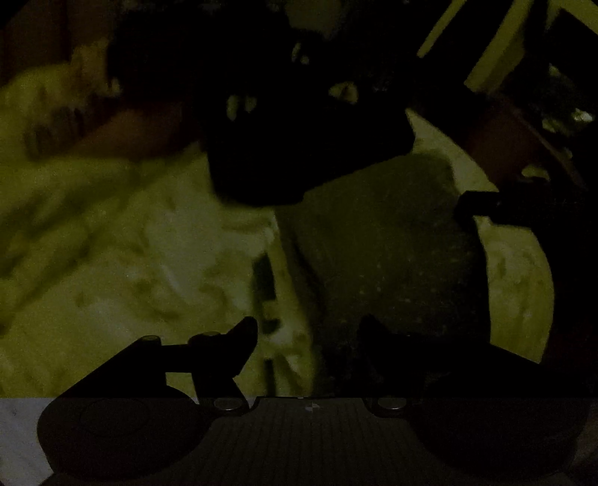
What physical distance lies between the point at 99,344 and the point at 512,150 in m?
1.38

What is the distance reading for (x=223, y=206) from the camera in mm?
407

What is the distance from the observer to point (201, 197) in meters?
0.41

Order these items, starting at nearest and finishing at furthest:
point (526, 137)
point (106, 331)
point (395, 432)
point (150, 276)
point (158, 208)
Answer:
point (395, 432) < point (106, 331) < point (150, 276) < point (158, 208) < point (526, 137)

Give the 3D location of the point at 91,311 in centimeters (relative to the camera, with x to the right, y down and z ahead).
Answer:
(-24.5, 6.3, 24.5)

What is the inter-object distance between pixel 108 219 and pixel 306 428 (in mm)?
414

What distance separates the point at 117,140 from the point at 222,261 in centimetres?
27.0

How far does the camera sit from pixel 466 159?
0.57 m

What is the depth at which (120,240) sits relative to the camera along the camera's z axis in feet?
1.08

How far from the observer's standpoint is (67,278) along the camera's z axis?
25.9 centimetres

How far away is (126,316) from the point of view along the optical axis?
10.07 inches

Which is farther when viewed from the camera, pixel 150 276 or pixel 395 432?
pixel 150 276

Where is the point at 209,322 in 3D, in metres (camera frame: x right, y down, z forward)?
(-0.111, 0.076, 0.300)

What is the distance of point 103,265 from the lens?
0.950 feet

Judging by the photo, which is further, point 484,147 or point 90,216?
point 484,147

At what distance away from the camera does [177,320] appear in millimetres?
282

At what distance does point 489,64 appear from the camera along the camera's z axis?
2.992 ft

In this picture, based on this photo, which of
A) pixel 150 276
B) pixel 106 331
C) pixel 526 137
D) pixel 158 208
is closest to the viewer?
pixel 106 331

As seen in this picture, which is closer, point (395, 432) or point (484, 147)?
point (395, 432)

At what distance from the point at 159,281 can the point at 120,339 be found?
0.09 meters

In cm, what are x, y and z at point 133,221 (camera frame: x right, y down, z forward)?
(-25.5, -4.9, 35.5)

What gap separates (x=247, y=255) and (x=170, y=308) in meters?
0.13

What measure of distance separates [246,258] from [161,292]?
123mm
